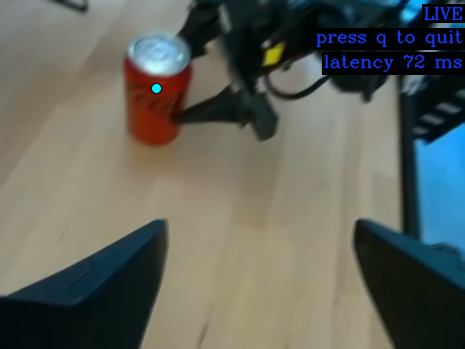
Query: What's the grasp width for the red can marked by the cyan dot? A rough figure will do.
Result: 0.06 m
